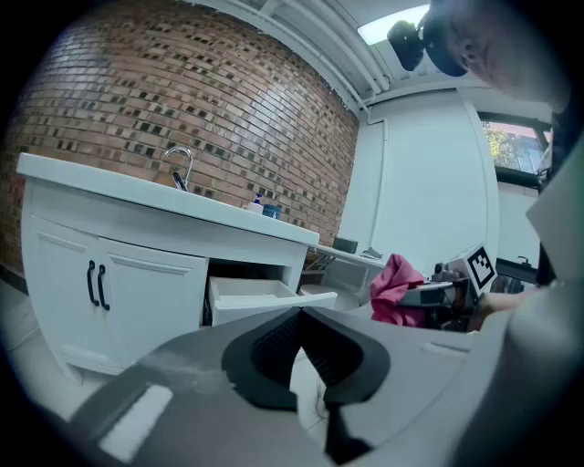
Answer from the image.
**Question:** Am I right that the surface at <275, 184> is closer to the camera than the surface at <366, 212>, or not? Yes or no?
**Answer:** yes

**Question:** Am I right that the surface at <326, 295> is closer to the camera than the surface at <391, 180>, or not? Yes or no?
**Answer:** yes

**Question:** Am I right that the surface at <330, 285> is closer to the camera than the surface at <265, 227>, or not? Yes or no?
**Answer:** no

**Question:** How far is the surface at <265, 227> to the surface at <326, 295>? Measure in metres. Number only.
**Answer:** 0.238

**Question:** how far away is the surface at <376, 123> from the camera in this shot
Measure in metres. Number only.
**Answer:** 1.245

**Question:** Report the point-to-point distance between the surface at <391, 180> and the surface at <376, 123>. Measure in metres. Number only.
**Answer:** 0.868

